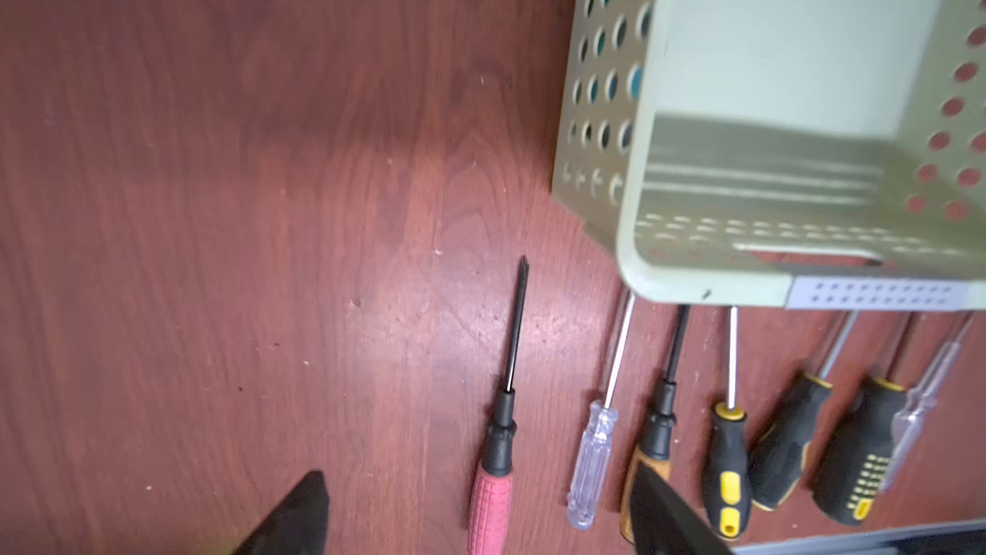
To drag the pink-handled screwdriver @ (493, 476) away from the black-and-yellow screwdriver @ (655, 441), should I pull it leftward in the picture?
yes

The black-and-yellow screwdriver @ (655, 441) would fall on which page of a book spread, right or left, if the image is printed as-is?
right

Which side of the image has the pale green perforated plastic bin @ (820, 84) in it, left or right?
right

Which side of the frame should the arm head for if it wants to avoid the pale green perforated plastic bin @ (820, 84): left or right?
left

